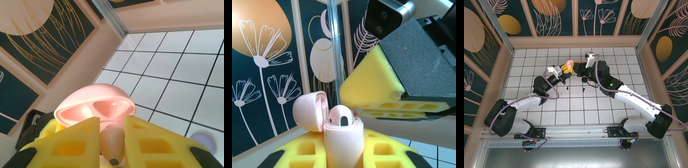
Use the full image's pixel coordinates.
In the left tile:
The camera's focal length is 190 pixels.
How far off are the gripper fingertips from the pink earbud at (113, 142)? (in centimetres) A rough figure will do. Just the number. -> 1
